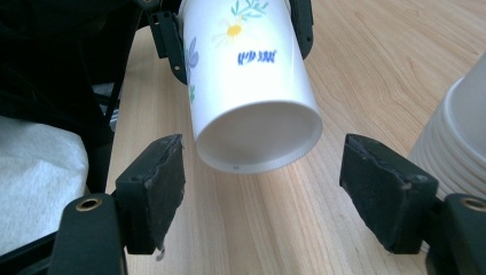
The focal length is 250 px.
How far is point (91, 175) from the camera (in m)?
0.319
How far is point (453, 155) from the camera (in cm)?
10.8
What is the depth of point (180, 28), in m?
0.134
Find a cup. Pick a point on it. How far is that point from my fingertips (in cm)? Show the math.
Where the fingertips would meet: at (262, 151), depth ~ 11.2 cm
Cup: at (257, 123), depth ~ 10.2 cm
Ahead = object depth - fingertip depth = 10.2 - 11.2 = -1.0 cm
Right of the fingertips ~ -0.3 cm
Down from the fingertips ~ -1.2 cm
Distance = sqrt(ahead**2 + right**2 + down**2) = sqrt((-1.0)**2 + (-0.3)**2 + (-1.2)**2) = 1.6 cm
